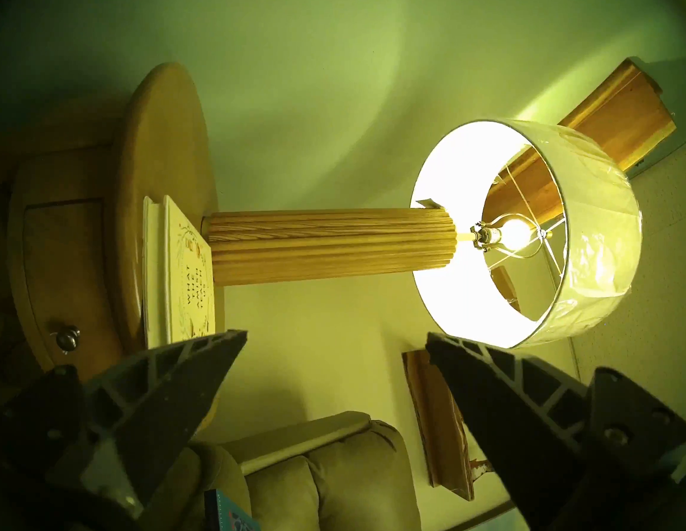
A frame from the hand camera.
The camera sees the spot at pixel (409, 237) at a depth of forty-nine centimetres.
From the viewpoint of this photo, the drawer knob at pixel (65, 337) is nineteen centimetres away.
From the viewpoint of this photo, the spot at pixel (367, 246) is forty-seven centimetres away.
